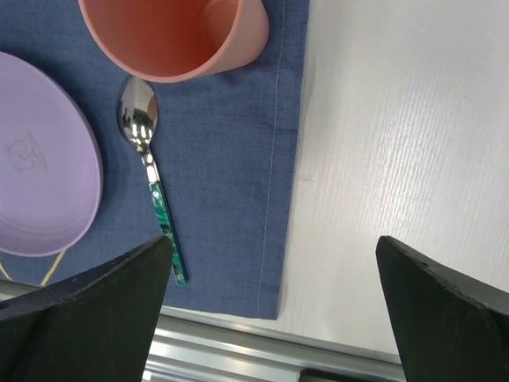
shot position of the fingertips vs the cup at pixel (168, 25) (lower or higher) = lower
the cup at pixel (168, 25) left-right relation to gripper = left
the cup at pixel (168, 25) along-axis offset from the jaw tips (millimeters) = 167
